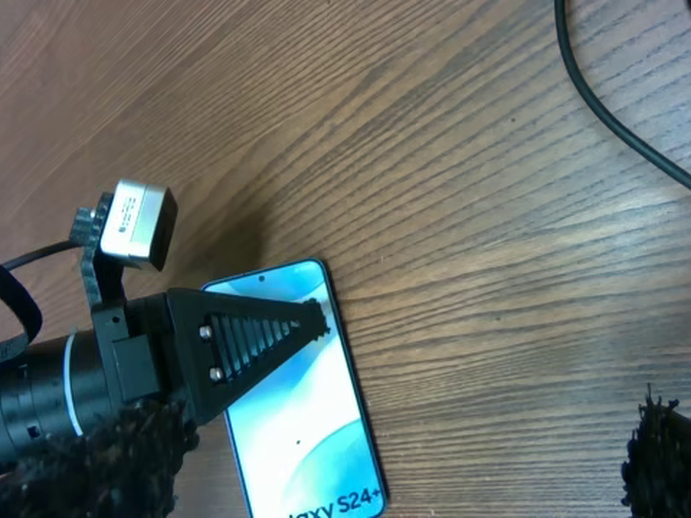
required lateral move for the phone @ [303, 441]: left
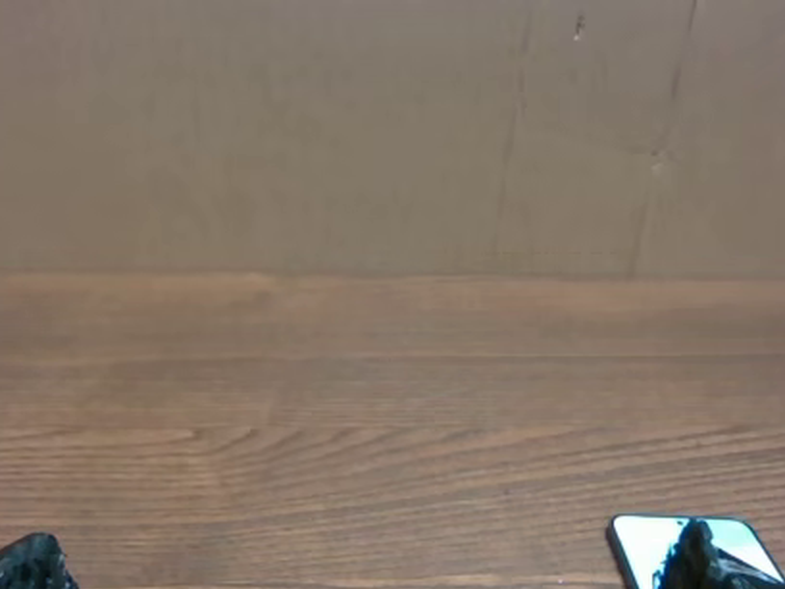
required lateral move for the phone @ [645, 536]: right
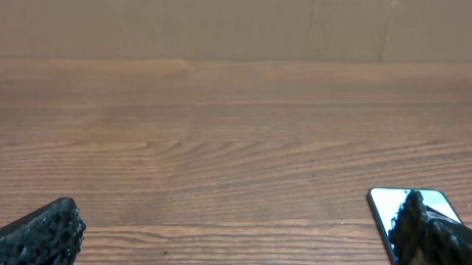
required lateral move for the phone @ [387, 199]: right
